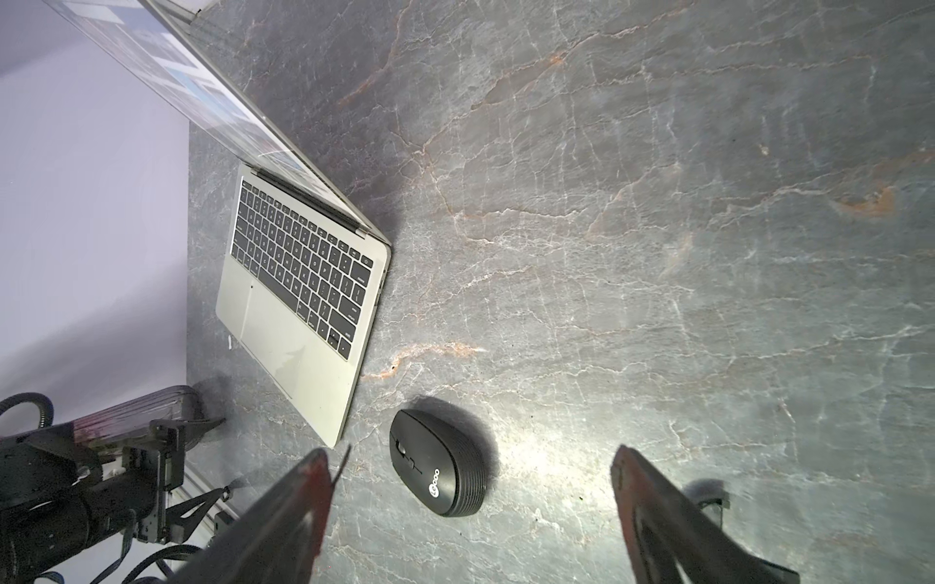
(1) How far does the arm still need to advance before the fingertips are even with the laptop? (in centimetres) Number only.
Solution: 27.6
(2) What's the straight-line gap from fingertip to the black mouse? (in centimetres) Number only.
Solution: 16.9
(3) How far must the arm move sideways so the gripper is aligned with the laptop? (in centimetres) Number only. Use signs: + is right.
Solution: -18.6
